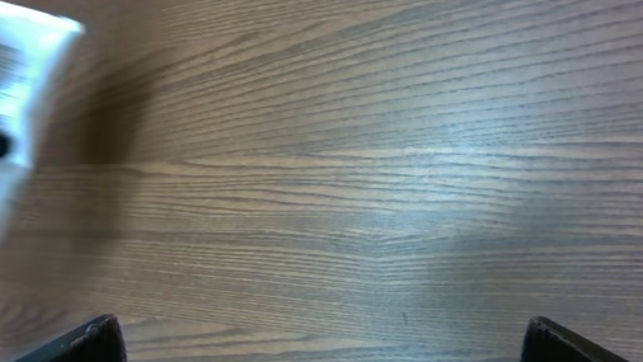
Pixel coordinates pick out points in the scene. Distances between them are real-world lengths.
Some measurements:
From the point at [446, 320] to the point at [289, 141] it is 8.1 inches.
From the viewpoint of this photo, the point at [586, 84] is 12.0 inches away.
When the point at [154, 139] and the point at [431, 1] are compared by distance to the camera, the closer is the point at [431, 1].
The point at [198, 56] appears at a camera distance of 16.6 inches.
The real-world distance between the point at [586, 84] and the point at [431, 14] is approximately 5.2 inches.
